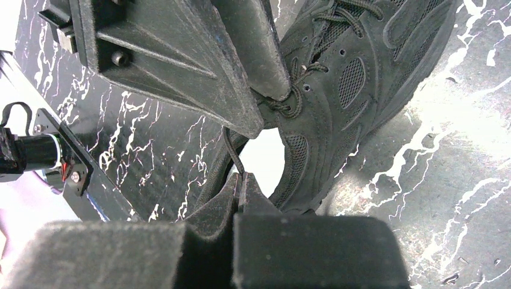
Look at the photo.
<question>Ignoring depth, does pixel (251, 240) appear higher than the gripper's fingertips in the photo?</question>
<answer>No.</answer>
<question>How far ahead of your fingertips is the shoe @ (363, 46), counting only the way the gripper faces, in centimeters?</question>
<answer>The shoe @ (363, 46) is 6.3 cm ahead.</answer>
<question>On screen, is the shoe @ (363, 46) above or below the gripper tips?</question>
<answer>The shoe @ (363, 46) appears above the gripper tips in the photo.</answer>
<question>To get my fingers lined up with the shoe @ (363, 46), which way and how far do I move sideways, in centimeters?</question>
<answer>Roughly 7.3 cm to the right for the shoe @ (363, 46).</answer>
